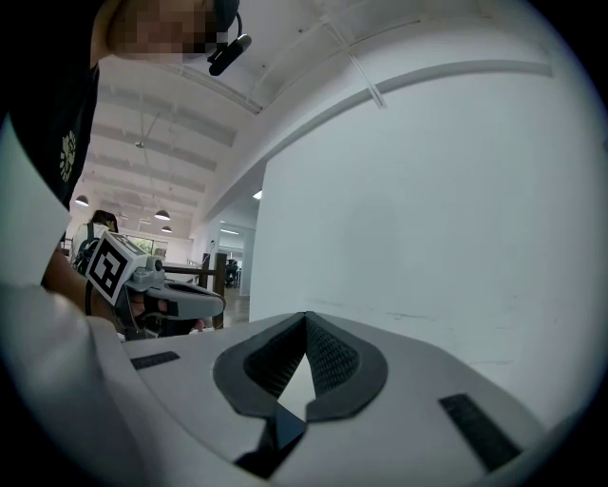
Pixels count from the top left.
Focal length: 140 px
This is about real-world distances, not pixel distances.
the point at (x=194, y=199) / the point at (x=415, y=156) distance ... 693 centimetres
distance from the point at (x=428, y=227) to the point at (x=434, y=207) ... 7 centimetres
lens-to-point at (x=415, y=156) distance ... 43 centimetres
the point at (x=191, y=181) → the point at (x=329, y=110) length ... 552 centimetres
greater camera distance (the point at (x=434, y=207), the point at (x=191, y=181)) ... The point at (x=191, y=181)
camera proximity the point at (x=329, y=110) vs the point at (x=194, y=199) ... The point at (x=329, y=110)
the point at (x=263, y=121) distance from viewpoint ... 153 centimetres
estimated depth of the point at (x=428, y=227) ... 38 centimetres
